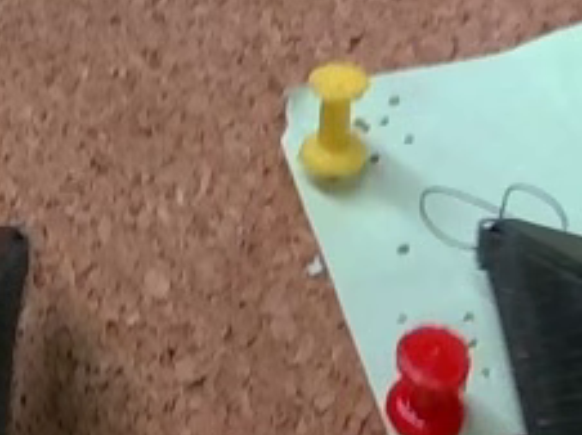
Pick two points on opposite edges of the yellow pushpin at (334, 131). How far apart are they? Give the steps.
True span ≈ 1.4 cm
Edge pixels: (334, 63), (334, 184)
Span in the image = 184 − 63 = 121 px
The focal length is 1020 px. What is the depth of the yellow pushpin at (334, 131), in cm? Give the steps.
Depth = focal length × true span / span in the image = 1020 × 1.4 / 121 = 11.8 cm
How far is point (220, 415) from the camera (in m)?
0.102
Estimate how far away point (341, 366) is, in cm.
10.5
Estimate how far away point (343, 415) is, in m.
0.102
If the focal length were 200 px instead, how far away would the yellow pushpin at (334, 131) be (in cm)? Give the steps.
Depth = focal length × true span / span in the image = 200 × 1.4 / 121 = 2.3 cm
